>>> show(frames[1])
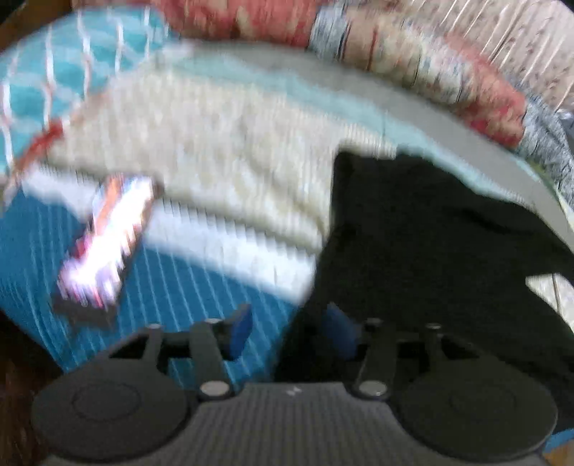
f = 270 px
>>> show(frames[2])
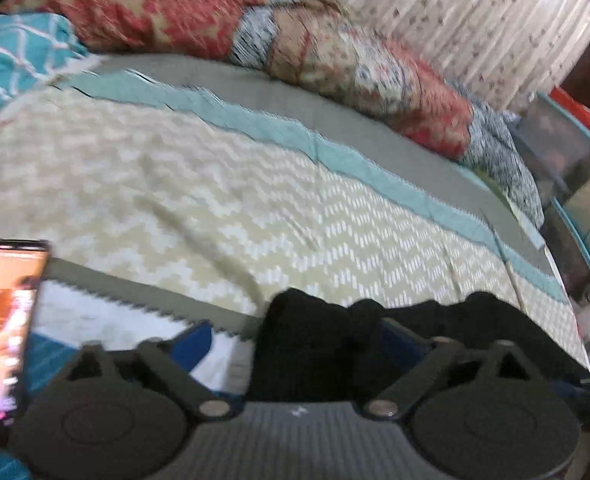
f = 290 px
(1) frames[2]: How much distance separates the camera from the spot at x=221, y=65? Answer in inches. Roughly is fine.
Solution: Somewhere near 17 inches.
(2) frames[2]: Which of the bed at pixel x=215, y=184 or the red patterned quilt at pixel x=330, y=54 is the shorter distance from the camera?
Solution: Looks like the bed.
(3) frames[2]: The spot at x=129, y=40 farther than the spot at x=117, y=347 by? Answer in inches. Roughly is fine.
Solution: The spot at x=129, y=40 is 9 inches farther back.
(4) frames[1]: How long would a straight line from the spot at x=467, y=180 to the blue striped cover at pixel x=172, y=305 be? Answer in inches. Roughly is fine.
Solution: Around 19 inches, point to point.
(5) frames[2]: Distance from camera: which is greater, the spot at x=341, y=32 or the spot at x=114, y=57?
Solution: The spot at x=341, y=32 is more distant.
